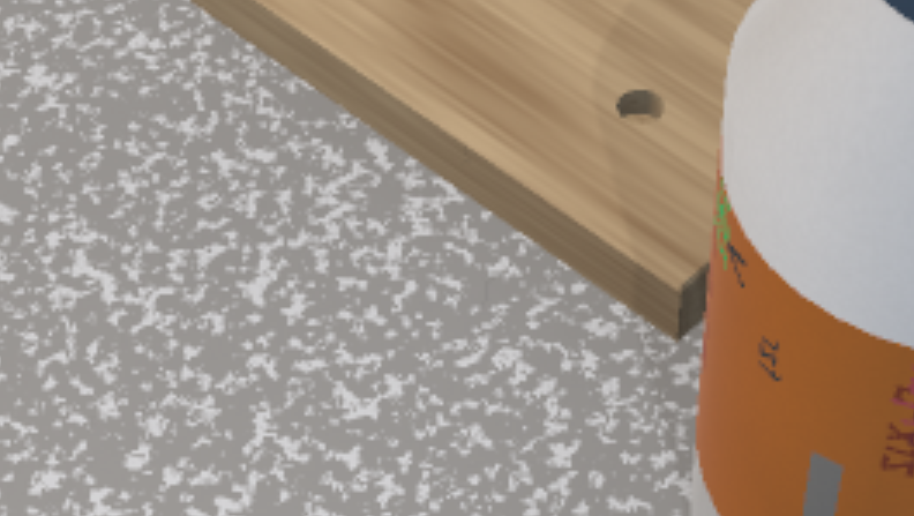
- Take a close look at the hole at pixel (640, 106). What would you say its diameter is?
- Approx. 0.007 m.
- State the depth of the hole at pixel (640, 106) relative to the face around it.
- Approx. 0.005 m.
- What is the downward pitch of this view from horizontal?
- Approx. 49°.
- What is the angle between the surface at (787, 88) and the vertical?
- Approx. 30°.
